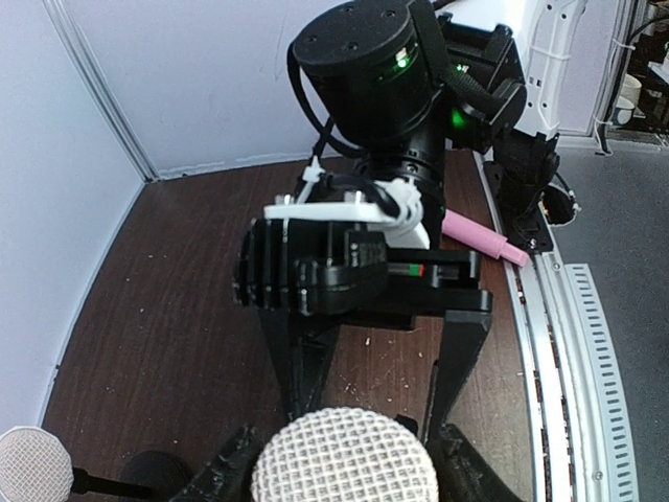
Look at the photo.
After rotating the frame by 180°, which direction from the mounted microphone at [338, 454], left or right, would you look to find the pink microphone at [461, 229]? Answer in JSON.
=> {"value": "left"}
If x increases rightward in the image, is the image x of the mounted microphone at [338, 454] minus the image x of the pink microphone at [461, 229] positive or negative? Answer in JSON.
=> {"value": "negative"}
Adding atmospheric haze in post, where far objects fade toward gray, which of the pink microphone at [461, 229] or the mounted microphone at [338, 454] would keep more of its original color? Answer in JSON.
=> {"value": "the mounted microphone"}
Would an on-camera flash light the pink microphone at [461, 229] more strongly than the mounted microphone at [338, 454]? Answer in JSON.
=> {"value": "no"}
